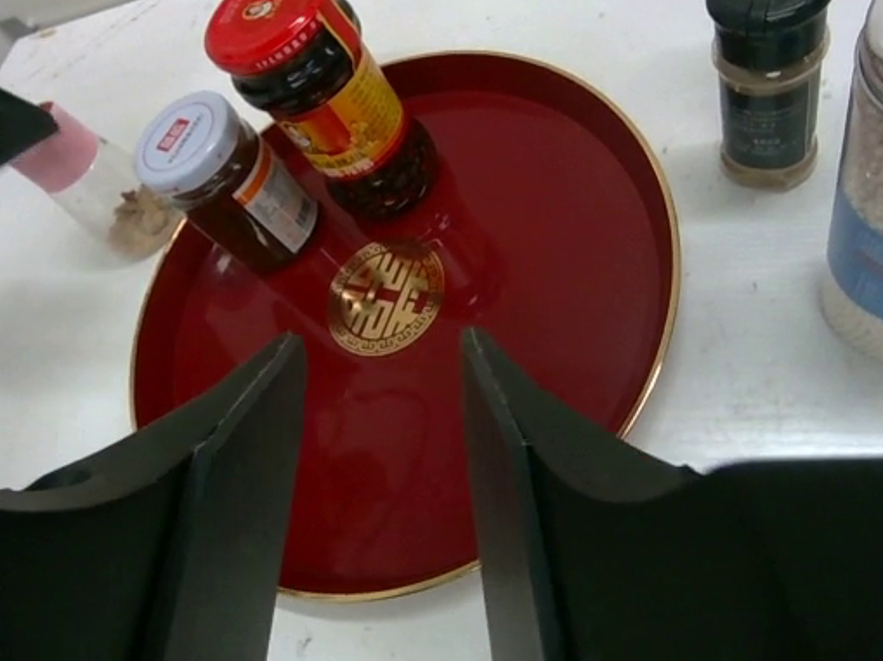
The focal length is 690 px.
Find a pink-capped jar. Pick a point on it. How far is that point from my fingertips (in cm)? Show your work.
Where the fingertips would meet: at (380, 346), depth ≈ 14.9 cm
Pink-capped jar: at (85, 172), depth ≈ 41.9 cm
Ahead = object depth - fingertip depth = 41.9 - 14.9 = 27.0 cm
Right of the fingertips ≈ -19.1 cm
Down from the fingertips ≈ -7.2 cm
Total distance = sqrt(ahead^2 + right^2 + down^2) = sqrt(27.0^2 + (-19.1)^2 + (-7.2)^2) = 33.8 cm
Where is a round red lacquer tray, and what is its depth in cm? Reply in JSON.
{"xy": [545, 229], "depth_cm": 34.5}
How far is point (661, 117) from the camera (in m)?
0.354
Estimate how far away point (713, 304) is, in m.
0.295
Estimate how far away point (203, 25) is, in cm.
60.0
